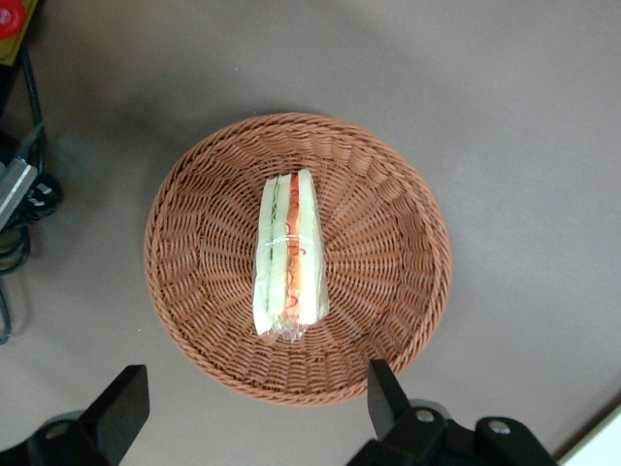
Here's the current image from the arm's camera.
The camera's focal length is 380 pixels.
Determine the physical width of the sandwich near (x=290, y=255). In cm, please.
5.7 cm
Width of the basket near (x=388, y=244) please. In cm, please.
29.0 cm
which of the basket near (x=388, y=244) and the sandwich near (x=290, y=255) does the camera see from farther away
The basket
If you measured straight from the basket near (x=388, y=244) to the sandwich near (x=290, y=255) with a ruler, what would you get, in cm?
12.2 cm
